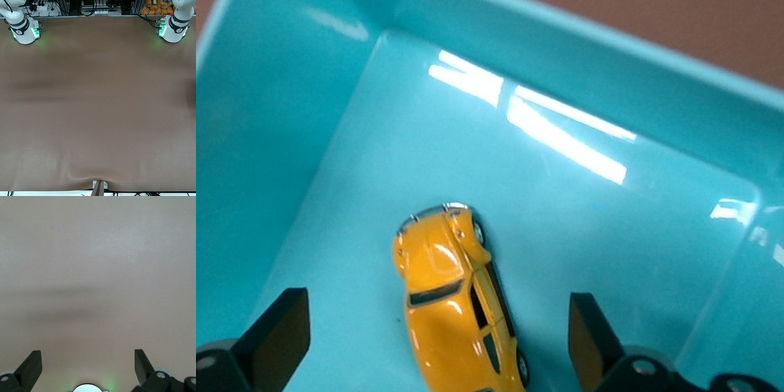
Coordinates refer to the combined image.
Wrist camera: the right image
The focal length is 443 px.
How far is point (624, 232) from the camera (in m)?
0.219
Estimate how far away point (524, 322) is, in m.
0.232
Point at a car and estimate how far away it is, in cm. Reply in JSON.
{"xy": [457, 320], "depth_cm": 21.1}
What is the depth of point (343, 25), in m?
0.237
